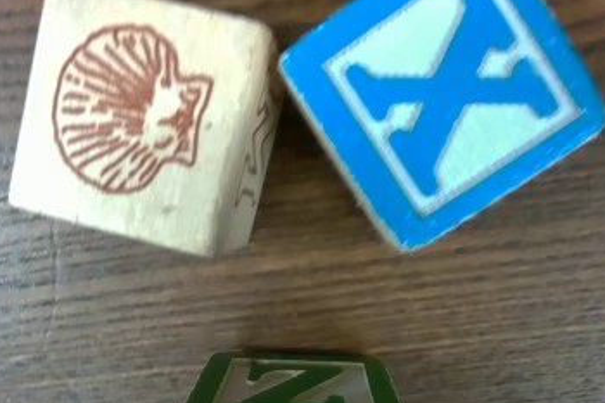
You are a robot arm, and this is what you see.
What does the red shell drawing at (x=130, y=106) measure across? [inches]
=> 0.8
